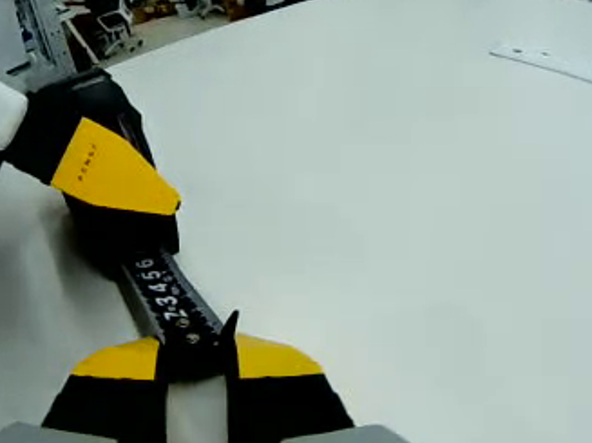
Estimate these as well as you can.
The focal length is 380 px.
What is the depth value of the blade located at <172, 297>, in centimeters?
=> 13.0 cm
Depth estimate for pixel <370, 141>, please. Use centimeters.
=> 23.3 cm
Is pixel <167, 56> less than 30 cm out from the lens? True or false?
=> false
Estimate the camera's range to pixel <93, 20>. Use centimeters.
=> 323.0 cm
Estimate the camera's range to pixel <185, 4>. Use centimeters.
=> 464.2 cm
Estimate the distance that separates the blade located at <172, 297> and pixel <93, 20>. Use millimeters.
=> 4293 mm
